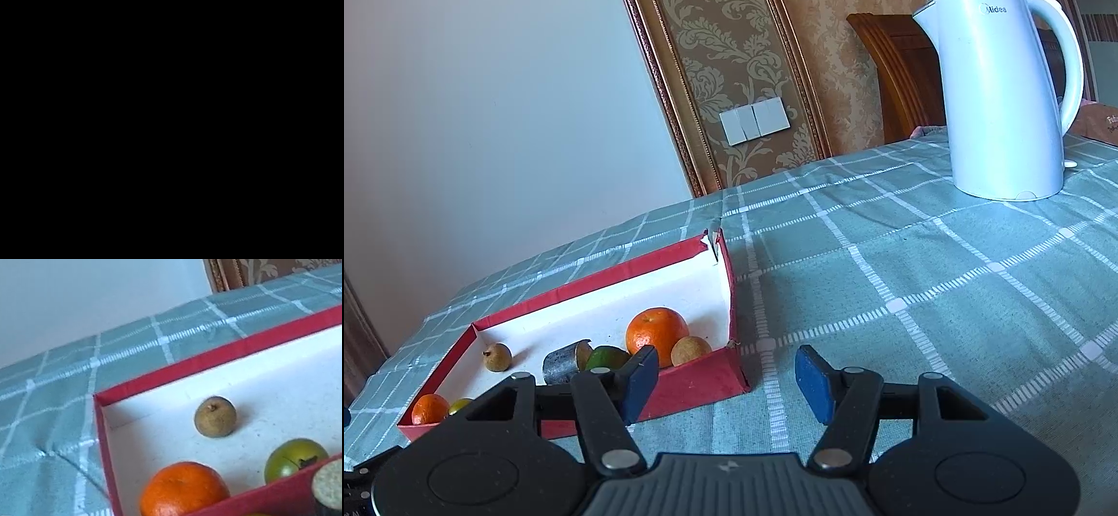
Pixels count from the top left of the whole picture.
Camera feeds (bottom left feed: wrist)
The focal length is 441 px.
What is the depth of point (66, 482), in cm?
31.6
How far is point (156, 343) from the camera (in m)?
0.560
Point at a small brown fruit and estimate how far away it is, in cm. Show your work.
Location: (214, 416)
Edges: (193, 417), (237, 417)
Size in the image = 237 - 193 = 44 px
Real size ≈ 2.9 cm
Depth = focal length · real size / size in the image = 441 · 2.9 / 44 = 29.1 cm
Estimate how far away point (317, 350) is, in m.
0.374
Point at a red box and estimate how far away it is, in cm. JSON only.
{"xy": [275, 500], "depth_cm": 19.1}
